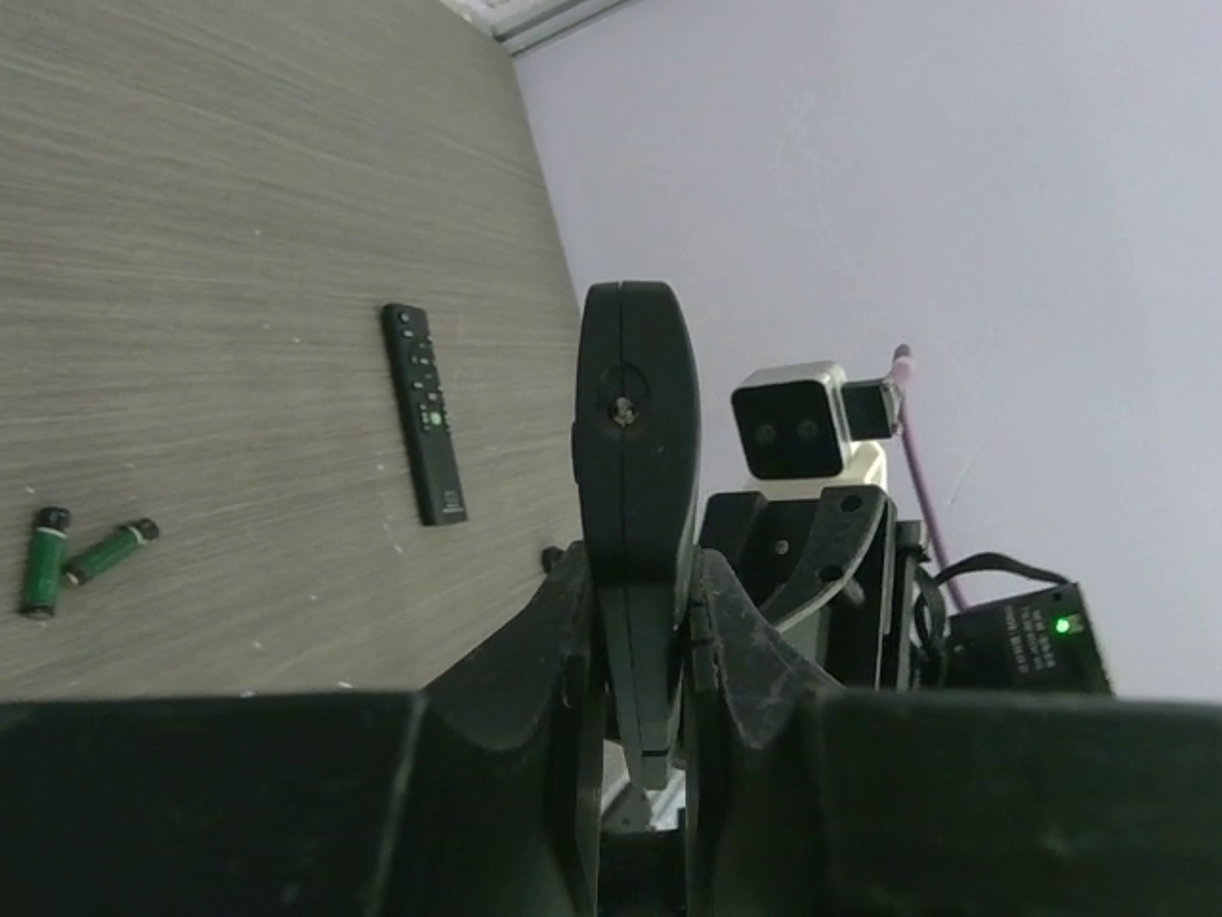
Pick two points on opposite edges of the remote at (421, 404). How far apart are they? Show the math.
True span ≈ 15.1 cm
Edges: (401, 304), (445, 523)
Apparent span = √((445 - 401)² + (523 - 304)²) = 223 px
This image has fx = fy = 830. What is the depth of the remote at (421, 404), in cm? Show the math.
Depth = focal length · true span / apparent span = 830 · 15.1 / 223 = 56.2 cm
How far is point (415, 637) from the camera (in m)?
0.51
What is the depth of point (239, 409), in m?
0.43
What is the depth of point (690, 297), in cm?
85.3
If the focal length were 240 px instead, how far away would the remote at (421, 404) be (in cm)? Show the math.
Depth = focal length · true span / apparent span = 240 · 15.1 / 223 = 16.3 cm
